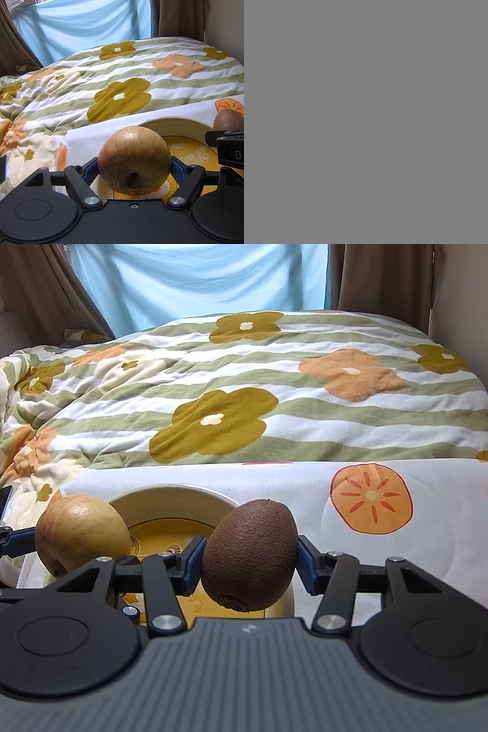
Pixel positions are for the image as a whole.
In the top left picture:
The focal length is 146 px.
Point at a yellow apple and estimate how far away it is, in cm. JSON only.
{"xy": [135, 162], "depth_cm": 10.9}
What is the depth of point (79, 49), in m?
1.207
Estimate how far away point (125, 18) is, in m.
1.110
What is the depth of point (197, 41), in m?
1.036
